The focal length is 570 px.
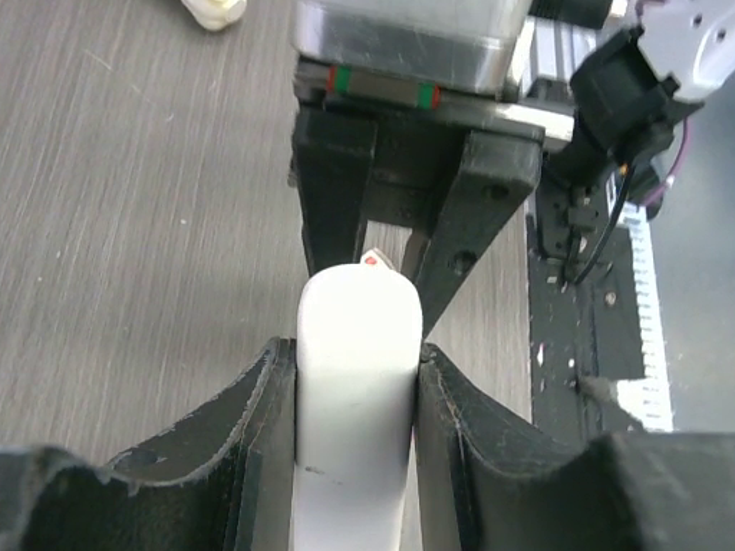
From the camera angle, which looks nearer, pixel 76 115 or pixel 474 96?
pixel 474 96

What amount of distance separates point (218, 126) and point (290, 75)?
0.087 m

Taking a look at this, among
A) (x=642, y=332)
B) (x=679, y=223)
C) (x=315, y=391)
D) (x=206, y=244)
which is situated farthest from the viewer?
(x=679, y=223)

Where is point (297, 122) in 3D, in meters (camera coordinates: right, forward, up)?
(-0.018, 0.150, 0.041)

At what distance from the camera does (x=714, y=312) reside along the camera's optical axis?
1.699 feet

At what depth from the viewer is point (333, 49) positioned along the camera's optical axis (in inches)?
4.14

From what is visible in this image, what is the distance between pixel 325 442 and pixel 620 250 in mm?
460

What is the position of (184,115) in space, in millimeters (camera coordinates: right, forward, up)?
(-152, 470, 133)

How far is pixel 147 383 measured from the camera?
0.388 meters

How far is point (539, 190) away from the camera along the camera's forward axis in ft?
1.684

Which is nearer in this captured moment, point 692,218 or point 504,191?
point 504,191

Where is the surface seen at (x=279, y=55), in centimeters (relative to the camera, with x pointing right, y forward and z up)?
(-8.0, 51.4, 20.0)

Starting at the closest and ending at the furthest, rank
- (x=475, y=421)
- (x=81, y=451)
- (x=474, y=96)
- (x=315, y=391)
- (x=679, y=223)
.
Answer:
(x=475, y=421)
(x=315, y=391)
(x=474, y=96)
(x=81, y=451)
(x=679, y=223)

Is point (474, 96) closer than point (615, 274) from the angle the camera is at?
Yes

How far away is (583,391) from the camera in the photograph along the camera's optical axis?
457mm

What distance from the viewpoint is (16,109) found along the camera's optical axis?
1.441ft

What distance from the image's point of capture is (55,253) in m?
0.406

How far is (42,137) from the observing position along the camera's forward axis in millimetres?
436

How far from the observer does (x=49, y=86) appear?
452 mm

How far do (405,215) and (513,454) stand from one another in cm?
13.3

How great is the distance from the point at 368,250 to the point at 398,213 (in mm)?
264

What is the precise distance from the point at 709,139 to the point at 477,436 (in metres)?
0.646

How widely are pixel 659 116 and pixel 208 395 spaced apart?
381 mm
